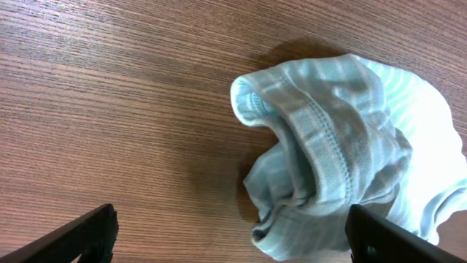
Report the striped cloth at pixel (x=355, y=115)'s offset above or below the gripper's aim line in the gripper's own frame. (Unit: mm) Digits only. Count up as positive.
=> 26
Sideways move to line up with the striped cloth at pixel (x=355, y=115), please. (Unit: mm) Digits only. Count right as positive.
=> 64
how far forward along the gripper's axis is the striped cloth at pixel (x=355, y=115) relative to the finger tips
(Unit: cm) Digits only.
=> 4.3
